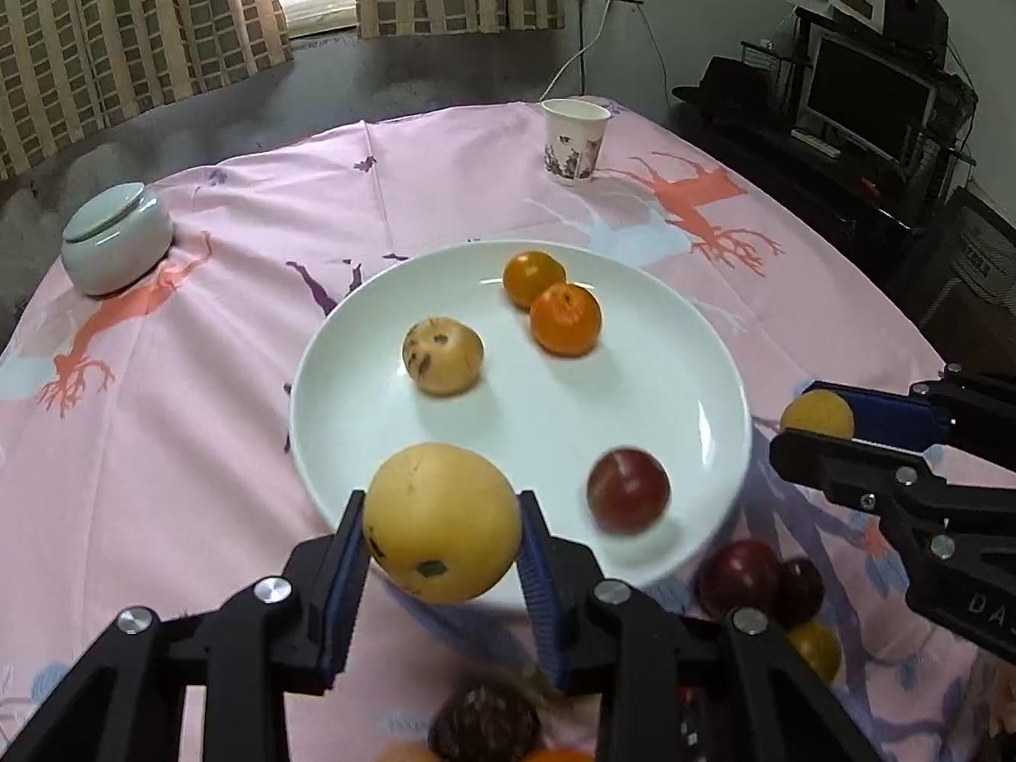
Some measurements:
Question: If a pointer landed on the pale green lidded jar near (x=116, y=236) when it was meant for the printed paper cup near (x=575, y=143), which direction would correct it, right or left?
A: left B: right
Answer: B

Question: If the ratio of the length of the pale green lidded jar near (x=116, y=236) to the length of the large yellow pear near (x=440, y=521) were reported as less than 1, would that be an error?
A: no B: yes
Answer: B

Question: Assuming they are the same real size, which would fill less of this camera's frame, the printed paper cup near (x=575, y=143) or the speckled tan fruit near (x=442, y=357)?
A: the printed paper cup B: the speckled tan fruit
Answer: A

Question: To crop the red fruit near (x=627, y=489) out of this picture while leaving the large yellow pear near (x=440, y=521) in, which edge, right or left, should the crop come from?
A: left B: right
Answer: B

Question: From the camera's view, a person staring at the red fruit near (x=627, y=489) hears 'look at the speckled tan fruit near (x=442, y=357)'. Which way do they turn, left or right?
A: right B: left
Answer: B

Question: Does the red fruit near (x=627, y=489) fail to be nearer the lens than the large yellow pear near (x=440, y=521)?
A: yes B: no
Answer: A

